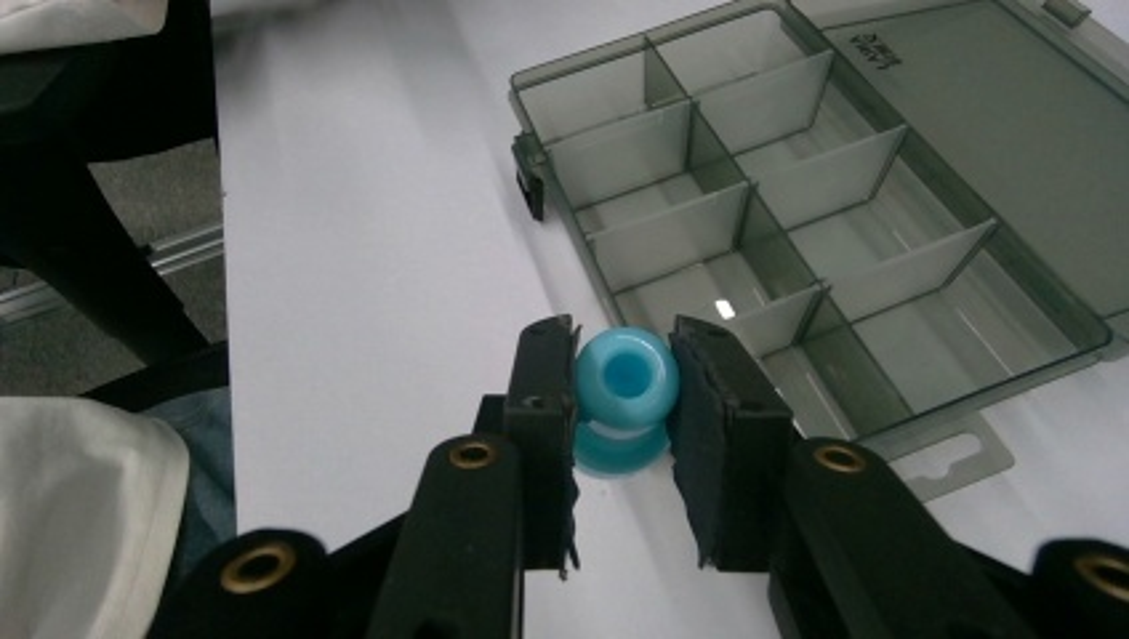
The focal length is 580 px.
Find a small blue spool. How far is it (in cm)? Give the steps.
Pixel: (624, 363)
Opposite edges: (627, 328), (627, 472)
Size in pixels = 472 - 328 = 144 px
Actual size ≈ 2.5 cm
Depth = focal length × actual size / size in pixels = 580 × 2.5 / 144 = 10.1 cm
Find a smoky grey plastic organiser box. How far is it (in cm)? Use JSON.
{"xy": [840, 190], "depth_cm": 23.4}
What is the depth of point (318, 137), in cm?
31.3
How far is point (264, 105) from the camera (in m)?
0.330
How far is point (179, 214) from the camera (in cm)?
120.5
